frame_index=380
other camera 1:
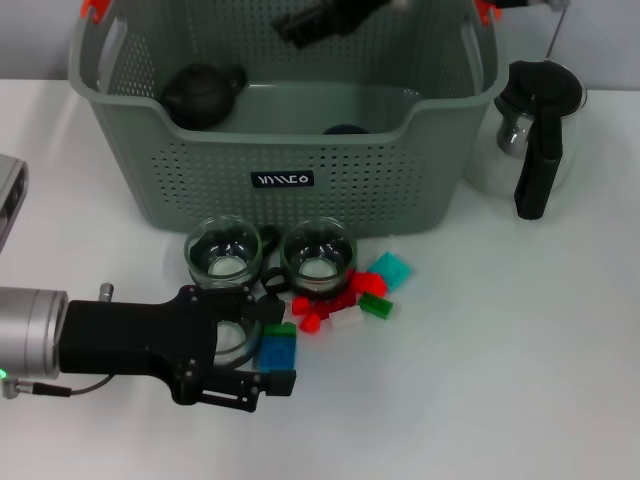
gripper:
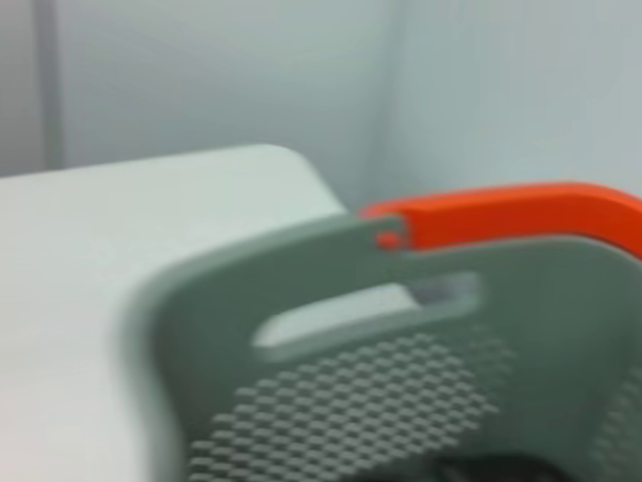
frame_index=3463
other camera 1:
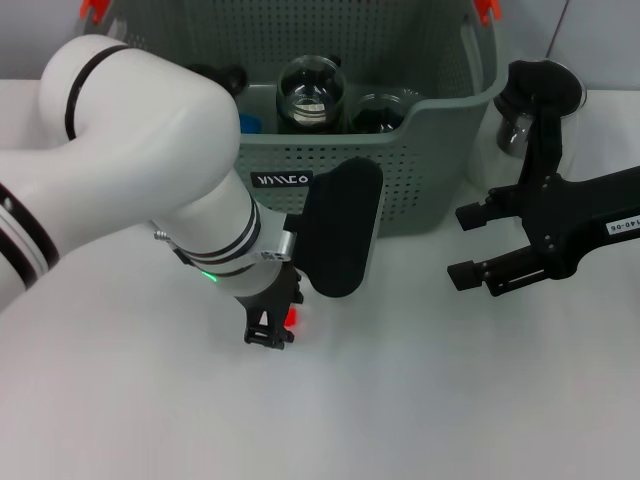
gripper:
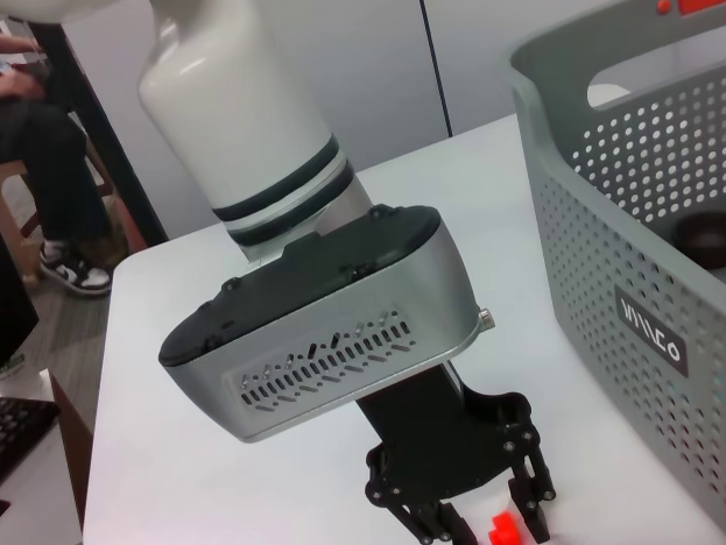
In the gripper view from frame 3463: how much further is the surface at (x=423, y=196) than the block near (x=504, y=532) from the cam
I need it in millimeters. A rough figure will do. By about 348 millimeters.
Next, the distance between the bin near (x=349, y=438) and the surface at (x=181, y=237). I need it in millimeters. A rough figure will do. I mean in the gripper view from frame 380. They're about 243 millimeters apart.
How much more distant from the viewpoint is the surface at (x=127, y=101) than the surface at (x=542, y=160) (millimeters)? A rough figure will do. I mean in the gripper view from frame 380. About 207 millimeters.
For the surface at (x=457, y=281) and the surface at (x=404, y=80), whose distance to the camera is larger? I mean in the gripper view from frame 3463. That would be the surface at (x=404, y=80).
